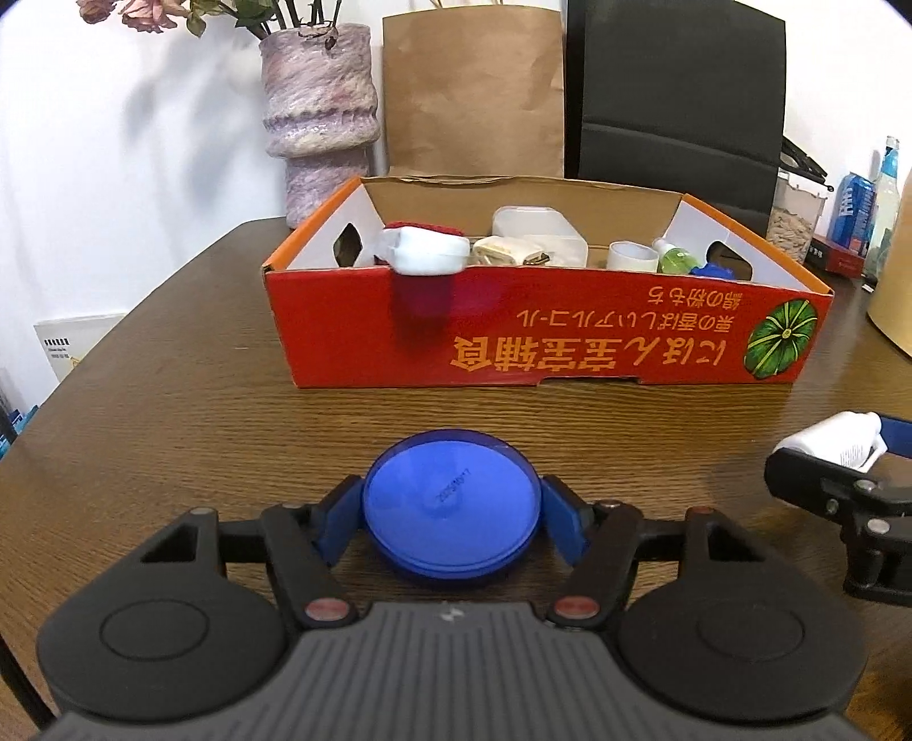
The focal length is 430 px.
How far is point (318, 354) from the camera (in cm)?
21.1
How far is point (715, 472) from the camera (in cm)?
17.6
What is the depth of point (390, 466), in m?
0.153
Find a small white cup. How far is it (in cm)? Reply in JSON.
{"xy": [632, 256], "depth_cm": 34.7}
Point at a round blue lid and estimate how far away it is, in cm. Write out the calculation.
Pixel: (451, 508)
Edge pixels: (361, 504), (541, 504)
Size in the image = 541 - 361 = 180 px
Real size ~ 6.2 cm
Depth = focal length * real size / size in the image = 430 * 6.2 / 180 = 14.8 cm
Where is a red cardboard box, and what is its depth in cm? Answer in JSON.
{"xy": [546, 336], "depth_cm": 20.4}
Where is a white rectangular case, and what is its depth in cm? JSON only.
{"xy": [539, 227], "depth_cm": 33.5}
